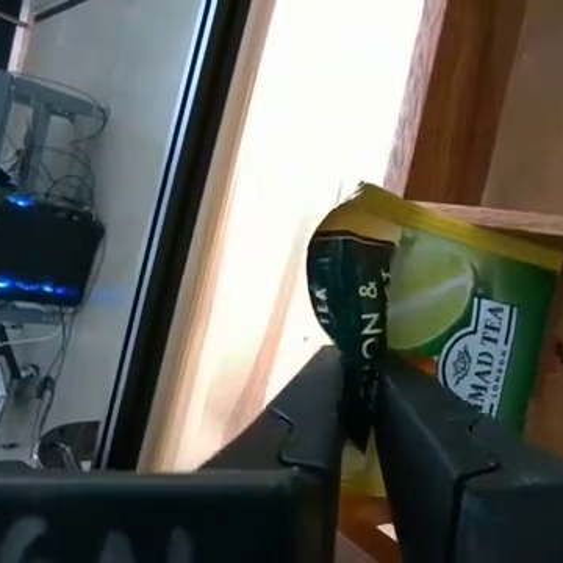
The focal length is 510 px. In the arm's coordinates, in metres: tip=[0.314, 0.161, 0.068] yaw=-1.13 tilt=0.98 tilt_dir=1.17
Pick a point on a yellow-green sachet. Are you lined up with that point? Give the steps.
Yellow-green sachet: at (457, 335)
Where the gripper would land if it went straight down: (496, 395)
Error right in the image ~ 0.015 m, after correcting for the viewing angle (in raw pixels, the point is left of the landing spot)
Error up in the image ~ 0.008 m
Image right, in the arm's axes = (cos(yaw), sin(yaw)) = (cos(-1.13), sin(-1.13)) = (0.427, -0.904)
Image up, in the arm's axes = (-sin(yaw), cos(yaw)) = (0.904, 0.427)
Move = error right * image right + error up * image up = 0.015 * (0.427, -0.904) + 0.008 * (0.904, 0.427) = (0.014, -0.010) m
New position = tip + move = (0.314, 0.161) + (0.014, -0.010) = (0.328, 0.151) m
Length of the move = sqrt(0.014**2 + (-0.010)**2) = 0.017 m
Lined up (within 0.02 m)? 0.017 < 0.02, so yes
